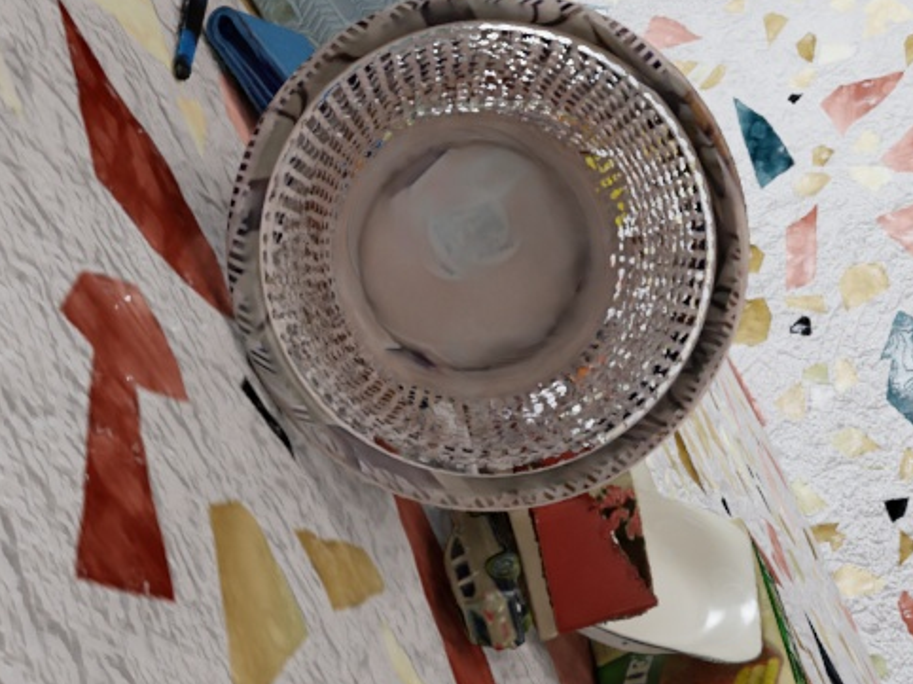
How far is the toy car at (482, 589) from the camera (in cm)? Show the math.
Opposite edges: (472, 512), (501, 650)
Physical size ~ 6.9 cm
Size in the image = sqrt((501 - 472)**2 + (650 - 512)**2) = 141 px
Focal length ~ 1740 px
Distance from the camera = focal length * physical size / size in the image = 1740 * 6.9 / 141 = 85.1 cm
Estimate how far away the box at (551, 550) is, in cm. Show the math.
Opposite edges: (451, 587), (647, 542)
Physical size ~ 10.6 cm
Size in the image = sqrt((647 - 451)**2 + (587 - 542)**2) = 201 px
Distance from the camera = focal length * physical size / size in the image = 1740 * 10.6 / 201 = 91.8 cm
